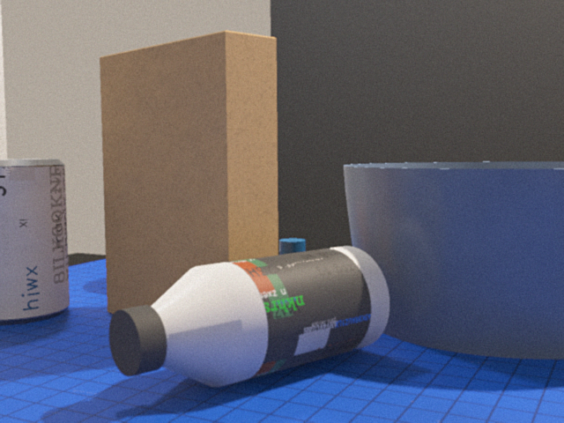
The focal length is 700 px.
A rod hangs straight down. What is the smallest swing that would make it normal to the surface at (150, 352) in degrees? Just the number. 83
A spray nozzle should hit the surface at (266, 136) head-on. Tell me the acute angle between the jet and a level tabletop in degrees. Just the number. 0
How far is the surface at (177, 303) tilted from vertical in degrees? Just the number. 52
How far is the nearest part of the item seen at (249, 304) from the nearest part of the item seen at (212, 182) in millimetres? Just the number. 8
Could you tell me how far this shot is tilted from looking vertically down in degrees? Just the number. 85
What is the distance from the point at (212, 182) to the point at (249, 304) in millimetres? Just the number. 100
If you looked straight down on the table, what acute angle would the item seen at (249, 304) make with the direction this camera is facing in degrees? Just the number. 49
